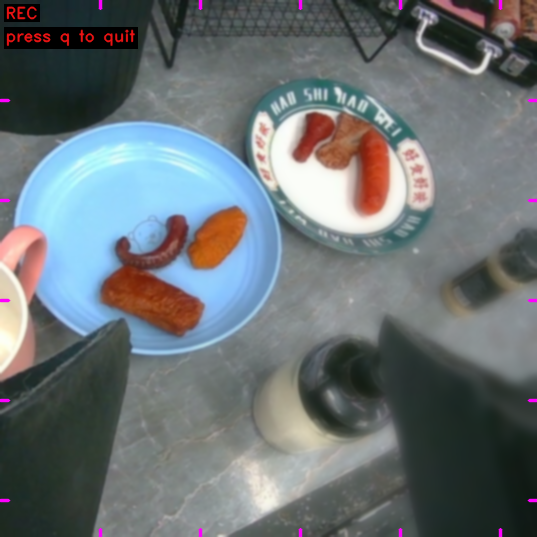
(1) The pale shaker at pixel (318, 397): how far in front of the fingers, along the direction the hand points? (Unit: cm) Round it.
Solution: ~4 centimetres
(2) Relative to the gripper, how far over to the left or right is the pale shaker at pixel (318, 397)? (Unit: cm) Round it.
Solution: 3 centimetres right
